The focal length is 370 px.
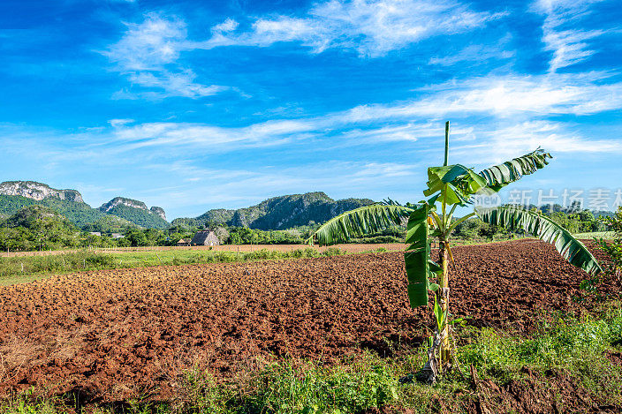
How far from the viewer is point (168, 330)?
30.0ft

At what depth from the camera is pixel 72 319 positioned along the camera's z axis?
422 inches

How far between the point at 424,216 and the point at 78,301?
12.9 m

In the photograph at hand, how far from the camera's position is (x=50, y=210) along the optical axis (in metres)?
75.5

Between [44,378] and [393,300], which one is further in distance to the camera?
[393,300]

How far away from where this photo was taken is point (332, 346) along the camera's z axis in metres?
7.22

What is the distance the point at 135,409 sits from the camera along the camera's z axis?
4.95 m

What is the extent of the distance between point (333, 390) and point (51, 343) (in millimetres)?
7288

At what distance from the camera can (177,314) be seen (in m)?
10.8

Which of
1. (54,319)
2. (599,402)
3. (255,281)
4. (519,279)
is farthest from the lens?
(255,281)

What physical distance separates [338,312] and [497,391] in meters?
5.45

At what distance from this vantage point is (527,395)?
4602mm

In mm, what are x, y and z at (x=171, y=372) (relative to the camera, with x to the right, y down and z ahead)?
(-2145, 2568, 5868)

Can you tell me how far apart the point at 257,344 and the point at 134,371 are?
7.32ft

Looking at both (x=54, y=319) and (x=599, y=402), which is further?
(x=54, y=319)

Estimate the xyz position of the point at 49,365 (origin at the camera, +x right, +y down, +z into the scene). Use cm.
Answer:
(-495, 299, 722)

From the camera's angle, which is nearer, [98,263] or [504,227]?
[504,227]

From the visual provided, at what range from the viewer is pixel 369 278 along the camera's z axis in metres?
15.5

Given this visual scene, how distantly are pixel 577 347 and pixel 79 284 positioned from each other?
1847 cm

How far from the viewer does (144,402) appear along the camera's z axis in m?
5.14

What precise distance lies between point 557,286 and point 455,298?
3.43 meters

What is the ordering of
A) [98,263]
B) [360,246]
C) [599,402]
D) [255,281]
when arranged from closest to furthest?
[599,402], [255,281], [98,263], [360,246]

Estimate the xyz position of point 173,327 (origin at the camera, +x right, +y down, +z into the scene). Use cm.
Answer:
(-342, 300, 945)
